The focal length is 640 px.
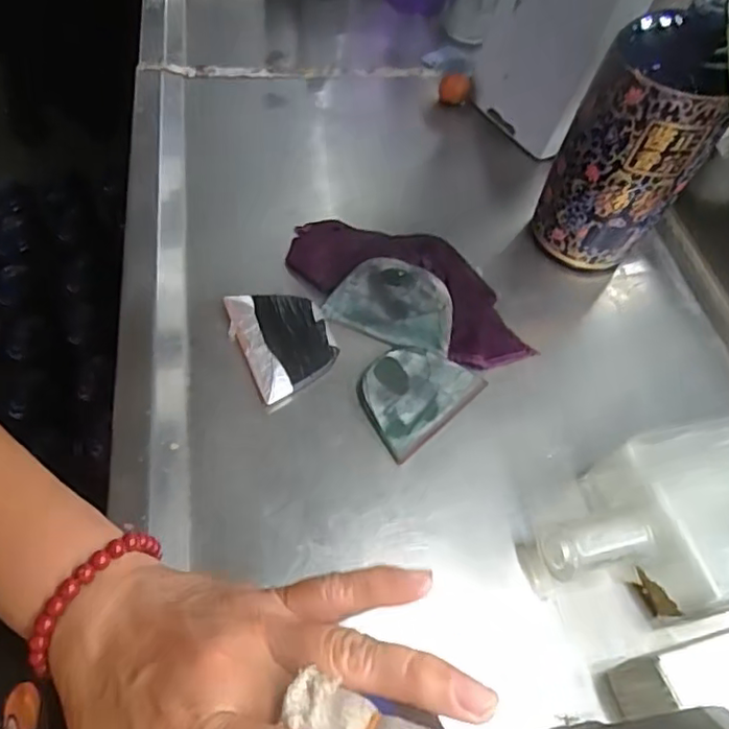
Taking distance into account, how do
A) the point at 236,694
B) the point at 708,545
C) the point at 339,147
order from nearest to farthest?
the point at 236,694 < the point at 708,545 < the point at 339,147

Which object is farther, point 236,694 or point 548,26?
point 548,26

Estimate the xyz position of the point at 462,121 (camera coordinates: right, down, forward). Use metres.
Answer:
(0.086, -0.224, 0.599)

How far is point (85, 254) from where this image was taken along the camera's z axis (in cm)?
97.7

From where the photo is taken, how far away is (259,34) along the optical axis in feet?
2.40

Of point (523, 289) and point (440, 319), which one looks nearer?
point (440, 319)

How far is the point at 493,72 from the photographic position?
571 mm

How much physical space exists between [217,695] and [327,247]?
0.33m

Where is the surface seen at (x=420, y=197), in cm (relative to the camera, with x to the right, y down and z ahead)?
(4.9, -15.8, 61.3)

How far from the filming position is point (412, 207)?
620 mm

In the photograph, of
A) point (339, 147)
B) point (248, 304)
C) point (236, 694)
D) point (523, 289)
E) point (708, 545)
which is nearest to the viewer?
point (236, 694)

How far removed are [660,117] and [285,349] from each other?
262mm

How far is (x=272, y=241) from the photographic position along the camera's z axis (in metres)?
0.65

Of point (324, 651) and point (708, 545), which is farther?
point (708, 545)

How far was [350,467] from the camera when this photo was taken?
385 mm

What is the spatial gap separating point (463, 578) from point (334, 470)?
0.09 m

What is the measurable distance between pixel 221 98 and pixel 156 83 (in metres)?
0.06

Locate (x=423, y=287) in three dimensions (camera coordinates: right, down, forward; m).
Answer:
(0.037, -0.052, 0.437)

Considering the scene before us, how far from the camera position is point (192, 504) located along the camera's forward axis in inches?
14.13

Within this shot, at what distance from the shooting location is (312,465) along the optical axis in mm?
381

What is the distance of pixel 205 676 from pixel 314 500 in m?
0.17

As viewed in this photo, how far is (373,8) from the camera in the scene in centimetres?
72.1

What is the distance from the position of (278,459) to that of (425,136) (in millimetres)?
360
